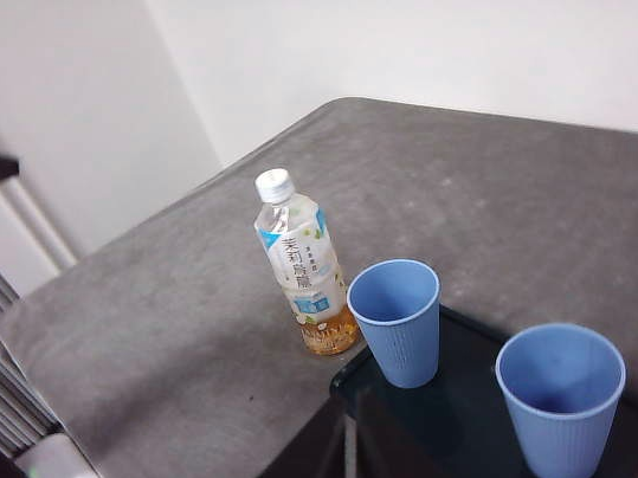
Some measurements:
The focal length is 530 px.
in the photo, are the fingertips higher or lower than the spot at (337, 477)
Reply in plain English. The fingertips are higher in the photo.
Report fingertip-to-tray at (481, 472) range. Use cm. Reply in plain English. Distance is 35.8 centimeters.
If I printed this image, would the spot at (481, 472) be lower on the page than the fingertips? Yes.
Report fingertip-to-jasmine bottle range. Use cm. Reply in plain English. Distance is 38.2 centimeters.
